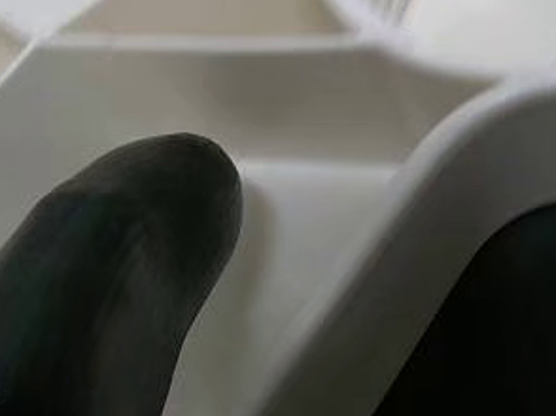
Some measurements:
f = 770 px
> camera to the surface at 263,252 distance pls
11.4 cm
> Am I right that the surface at 33,231 is closer to the camera than the surface at 511,277, or not?
Yep
> Work out how far the surface at 500,99 is from the surface at 263,252.
4.7 cm
> Of the two, the surface at 424,163 and the surface at 273,176, which is closest to the camera?
The surface at 424,163
